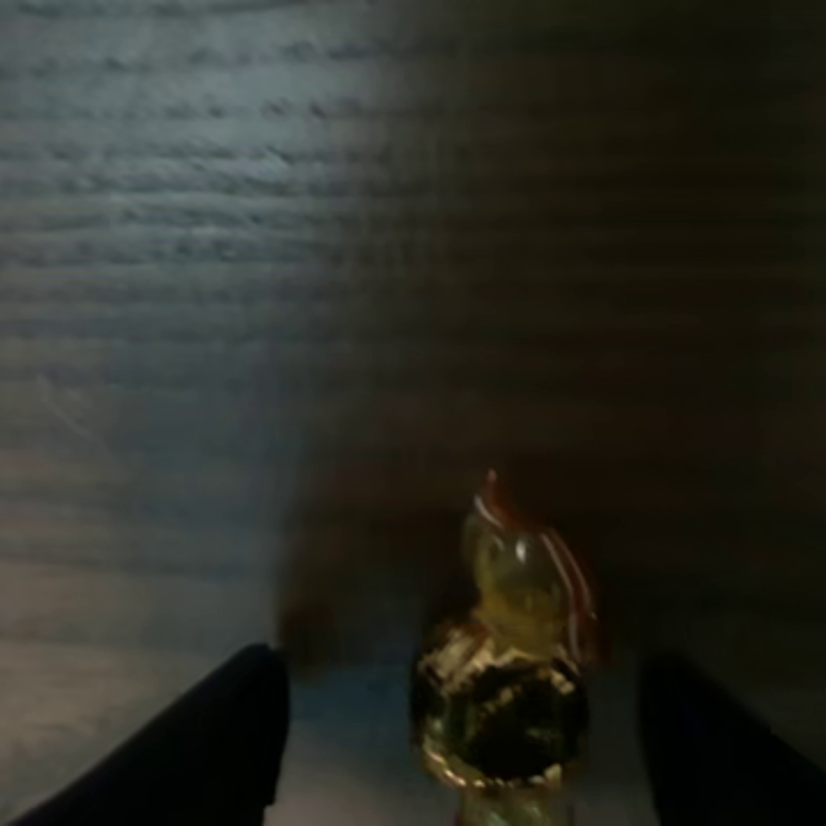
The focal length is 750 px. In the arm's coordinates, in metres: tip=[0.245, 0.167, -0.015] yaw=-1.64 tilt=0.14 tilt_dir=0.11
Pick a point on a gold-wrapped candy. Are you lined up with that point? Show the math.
Gold-wrapped candy: at (512, 632)
Spot straight below the gripper: (475, 650)
Gap right in the image ≈ 0.005 m
Gap up in the image ≈ 0.012 m
Image right, in the arm's axes = (cos(yaw), sin(yaw)) = (cos(-1.64), sin(-1.64)) = (-0.069, -0.998)
Image up, in the arm's axes = (-sin(yaw), cos(yaw)) = (0.998, -0.069)
Move = gap right * image right + gap up * image up = 0.005 * (-0.069, -0.998) + 0.012 * (0.998, -0.069) = (0.012, -0.006) m
New position = tip + move = (0.245, 0.167) + (0.012, -0.006) = (0.257, 0.161) m
Length of the move = sqrt(0.012^2 + (-0.006)^2) = 0.013 m
Lined up (within 0.02 m)? 0.013 < 0.02, so yes
